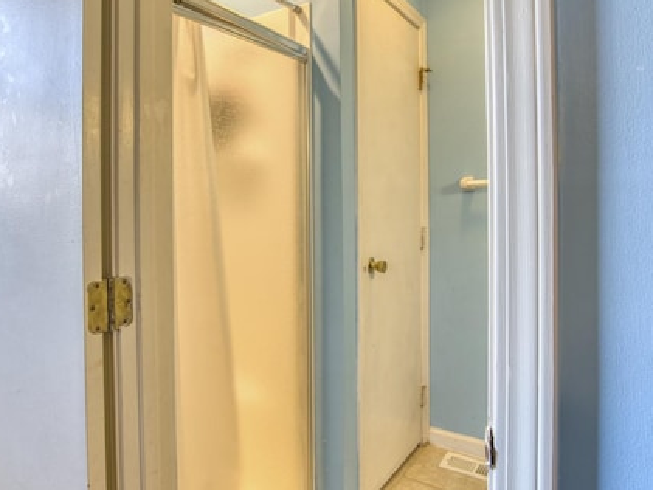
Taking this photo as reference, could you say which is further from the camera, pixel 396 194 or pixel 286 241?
pixel 396 194

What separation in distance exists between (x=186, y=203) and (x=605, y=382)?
1073 mm

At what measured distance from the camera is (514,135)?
518 mm

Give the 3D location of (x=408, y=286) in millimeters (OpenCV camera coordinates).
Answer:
(398, 197, 2180)

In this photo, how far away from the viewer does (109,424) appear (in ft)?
2.47

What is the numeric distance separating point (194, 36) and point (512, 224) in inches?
44.3

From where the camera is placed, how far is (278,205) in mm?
1568

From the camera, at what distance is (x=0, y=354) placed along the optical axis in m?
0.85

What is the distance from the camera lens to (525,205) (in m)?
0.52

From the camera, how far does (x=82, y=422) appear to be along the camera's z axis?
715mm

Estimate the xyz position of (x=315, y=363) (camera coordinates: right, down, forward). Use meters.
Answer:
(-0.05, 0.46, 1.73)

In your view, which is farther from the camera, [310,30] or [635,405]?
[310,30]

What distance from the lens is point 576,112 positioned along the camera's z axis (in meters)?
0.50

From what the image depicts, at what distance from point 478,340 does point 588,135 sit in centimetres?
189

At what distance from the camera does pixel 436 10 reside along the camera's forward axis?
2.24 metres

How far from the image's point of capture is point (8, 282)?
0.82 meters

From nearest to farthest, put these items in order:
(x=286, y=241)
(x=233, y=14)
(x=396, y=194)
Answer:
(x=233, y=14)
(x=286, y=241)
(x=396, y=194)

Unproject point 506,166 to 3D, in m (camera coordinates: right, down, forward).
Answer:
(0.21, -0.09, 0.53)

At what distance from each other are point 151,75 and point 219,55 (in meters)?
0.65

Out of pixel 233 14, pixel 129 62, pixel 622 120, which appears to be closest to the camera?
pixel 622 120

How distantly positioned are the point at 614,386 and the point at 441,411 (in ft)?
6.65

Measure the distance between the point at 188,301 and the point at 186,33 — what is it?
0.79 metres
